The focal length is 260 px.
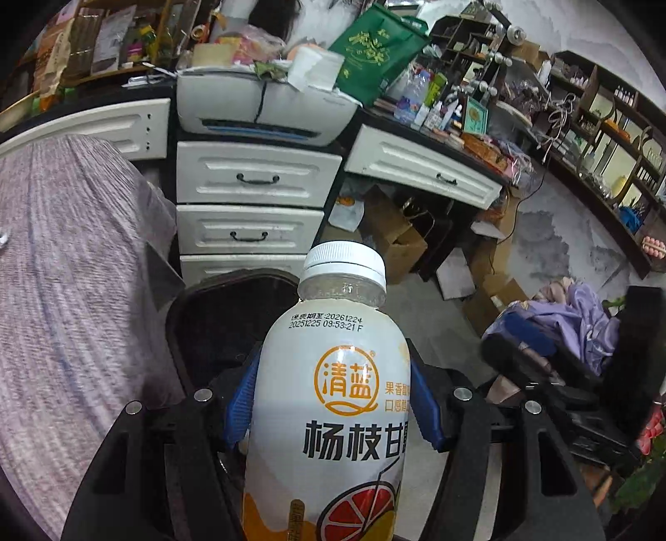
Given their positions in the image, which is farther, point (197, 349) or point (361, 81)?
point (361, 81)

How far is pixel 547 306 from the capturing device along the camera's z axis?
494 mm

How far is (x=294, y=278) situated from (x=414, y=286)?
3.572ft

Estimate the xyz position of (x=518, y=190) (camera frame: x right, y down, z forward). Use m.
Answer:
(1.091, -0.522, 1.154)

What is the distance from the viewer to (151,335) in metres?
0.123

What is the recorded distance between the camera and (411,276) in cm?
138.7

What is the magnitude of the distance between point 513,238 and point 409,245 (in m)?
0.848

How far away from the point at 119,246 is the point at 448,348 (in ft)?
4.152

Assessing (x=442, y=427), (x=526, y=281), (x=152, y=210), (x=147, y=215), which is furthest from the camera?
(x=526, y=281)

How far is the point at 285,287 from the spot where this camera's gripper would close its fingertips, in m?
0.262

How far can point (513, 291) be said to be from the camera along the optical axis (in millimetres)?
1273

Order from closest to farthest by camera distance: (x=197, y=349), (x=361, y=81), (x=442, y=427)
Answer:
(x=442, y=427) < (x=197, y=349) < (x=361, y=81)

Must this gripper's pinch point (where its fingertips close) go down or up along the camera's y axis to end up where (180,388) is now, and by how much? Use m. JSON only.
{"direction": "down", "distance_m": 0.061}

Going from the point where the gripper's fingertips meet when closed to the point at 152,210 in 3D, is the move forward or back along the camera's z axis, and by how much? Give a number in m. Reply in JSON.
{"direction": "forward", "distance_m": 0.090}

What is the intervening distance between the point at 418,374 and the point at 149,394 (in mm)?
128

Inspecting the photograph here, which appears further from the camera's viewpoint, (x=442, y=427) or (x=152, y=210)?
(x=152, y=210)

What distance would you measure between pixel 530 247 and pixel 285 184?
58.27 inches

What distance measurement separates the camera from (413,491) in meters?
0.621

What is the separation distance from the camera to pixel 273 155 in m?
0.562

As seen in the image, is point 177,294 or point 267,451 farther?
point 177,294

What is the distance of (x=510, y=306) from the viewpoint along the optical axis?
0.593 m

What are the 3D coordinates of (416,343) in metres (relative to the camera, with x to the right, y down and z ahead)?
(0.366, 0.288, 1.073)

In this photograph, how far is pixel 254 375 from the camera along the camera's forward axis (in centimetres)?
9.4

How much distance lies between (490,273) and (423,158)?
3.283 ft

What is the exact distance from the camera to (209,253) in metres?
0.711

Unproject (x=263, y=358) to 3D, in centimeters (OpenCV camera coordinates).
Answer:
(-2.8, 3.1, 9.4)

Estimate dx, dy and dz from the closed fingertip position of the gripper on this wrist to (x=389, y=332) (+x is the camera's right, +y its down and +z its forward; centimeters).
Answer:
(2.2, -1.4, -3.3)
